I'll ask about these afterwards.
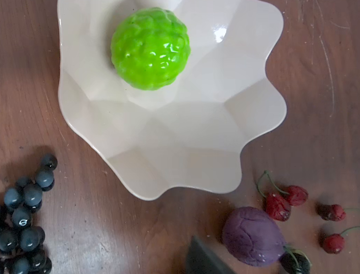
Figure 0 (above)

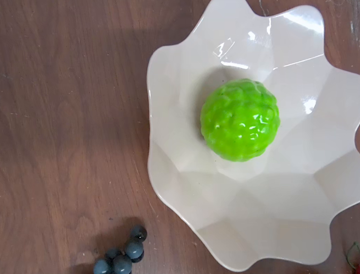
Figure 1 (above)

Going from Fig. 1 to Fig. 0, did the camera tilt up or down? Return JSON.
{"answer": "down"}

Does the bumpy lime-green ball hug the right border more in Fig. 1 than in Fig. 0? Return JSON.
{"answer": "yes"}

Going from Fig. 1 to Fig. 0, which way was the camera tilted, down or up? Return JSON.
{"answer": "down"}

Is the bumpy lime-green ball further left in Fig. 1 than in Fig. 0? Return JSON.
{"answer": "no"}

